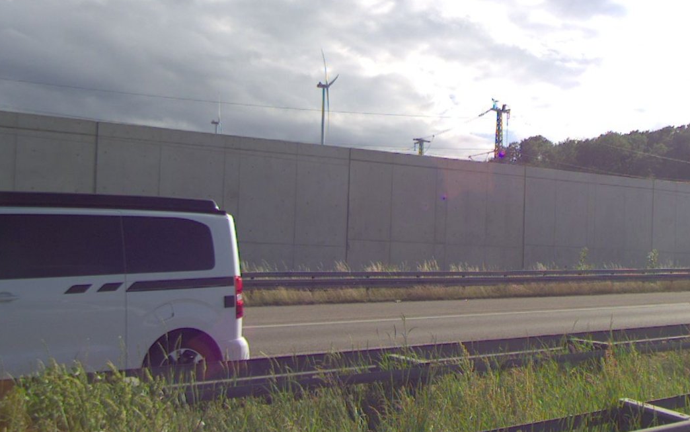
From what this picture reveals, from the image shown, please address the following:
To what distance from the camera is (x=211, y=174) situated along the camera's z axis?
2514 cm

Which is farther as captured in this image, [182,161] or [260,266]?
[182,161]

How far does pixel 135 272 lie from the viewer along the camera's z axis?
621 centimetres

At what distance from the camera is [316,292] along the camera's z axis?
274 inches

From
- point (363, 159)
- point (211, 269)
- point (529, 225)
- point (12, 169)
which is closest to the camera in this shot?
point (211, 269)

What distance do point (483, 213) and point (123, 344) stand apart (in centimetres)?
2676

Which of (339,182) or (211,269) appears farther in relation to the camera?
(339,182)

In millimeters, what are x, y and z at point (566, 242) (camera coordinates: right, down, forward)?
(11777, 1343, 33931)

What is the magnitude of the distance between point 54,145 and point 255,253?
1844 centimetres

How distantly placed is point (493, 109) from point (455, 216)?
31.5 metres

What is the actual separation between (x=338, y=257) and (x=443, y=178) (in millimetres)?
23731

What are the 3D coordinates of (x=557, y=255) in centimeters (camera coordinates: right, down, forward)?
(1121, 197, 3360)

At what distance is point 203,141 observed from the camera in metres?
25.0

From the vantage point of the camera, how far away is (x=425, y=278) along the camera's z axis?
22329 mm

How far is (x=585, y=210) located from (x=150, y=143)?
22785 mm

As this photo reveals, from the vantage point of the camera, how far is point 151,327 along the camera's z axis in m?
6.17

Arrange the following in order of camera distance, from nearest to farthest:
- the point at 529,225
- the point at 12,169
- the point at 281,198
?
the point at 12,169, the point at 281,198, the point at 529,225

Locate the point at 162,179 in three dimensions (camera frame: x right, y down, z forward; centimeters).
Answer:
(-665, -126, 2429)

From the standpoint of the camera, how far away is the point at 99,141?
2329 cm

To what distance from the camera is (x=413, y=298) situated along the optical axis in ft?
66.4

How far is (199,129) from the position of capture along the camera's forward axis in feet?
81.8

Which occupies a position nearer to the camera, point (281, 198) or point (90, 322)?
point (90, 322)

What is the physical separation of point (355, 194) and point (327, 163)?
70.3 inches
